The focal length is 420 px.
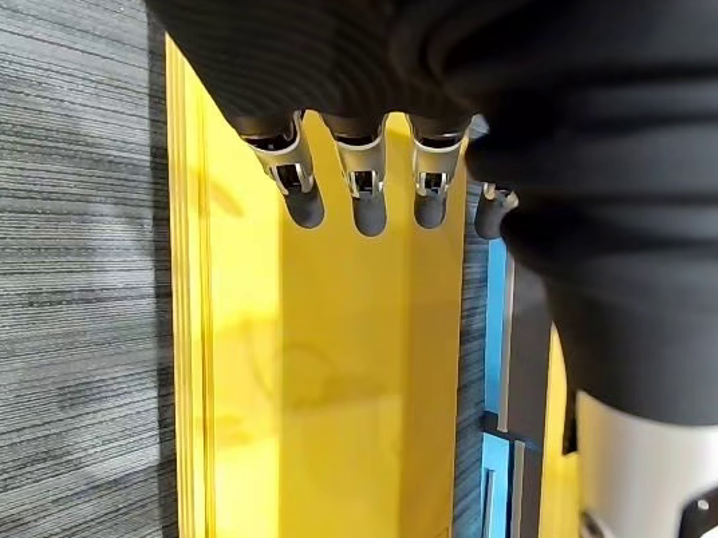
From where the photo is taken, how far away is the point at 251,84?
0.095m

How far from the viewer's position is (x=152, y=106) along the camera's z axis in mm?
523

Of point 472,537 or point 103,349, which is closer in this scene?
point 103,349

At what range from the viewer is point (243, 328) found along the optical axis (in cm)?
38.6

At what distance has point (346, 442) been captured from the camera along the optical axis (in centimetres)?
47.9

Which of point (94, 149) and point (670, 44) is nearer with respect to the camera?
point (670, 44)

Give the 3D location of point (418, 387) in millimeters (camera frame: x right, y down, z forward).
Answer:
(86, 171, 586)

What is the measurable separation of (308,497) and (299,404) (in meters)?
0.106

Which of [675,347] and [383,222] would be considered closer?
[675,347]

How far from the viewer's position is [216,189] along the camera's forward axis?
37.2 centimetres

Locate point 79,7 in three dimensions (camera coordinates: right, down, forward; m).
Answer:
(-0.281, -0.263, 0.475)

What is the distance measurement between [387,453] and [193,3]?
54.9 centimetres

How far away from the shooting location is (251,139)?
0.125 meters

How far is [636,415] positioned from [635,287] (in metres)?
0.020

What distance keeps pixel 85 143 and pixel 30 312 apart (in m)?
0.180

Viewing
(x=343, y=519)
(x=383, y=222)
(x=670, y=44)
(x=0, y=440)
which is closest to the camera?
(x=670, y=44)

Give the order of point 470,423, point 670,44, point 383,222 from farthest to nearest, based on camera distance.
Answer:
point 470,423 → point 383,222 → point 670,44

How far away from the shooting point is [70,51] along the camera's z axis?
1.538ft

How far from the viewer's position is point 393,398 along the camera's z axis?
0.543m

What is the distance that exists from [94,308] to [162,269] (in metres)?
0.082

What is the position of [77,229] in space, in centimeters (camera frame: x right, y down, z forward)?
(-29.0, -3.9, 46.6)

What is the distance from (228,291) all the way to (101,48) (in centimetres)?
31.4

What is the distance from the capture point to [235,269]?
1.253 feet
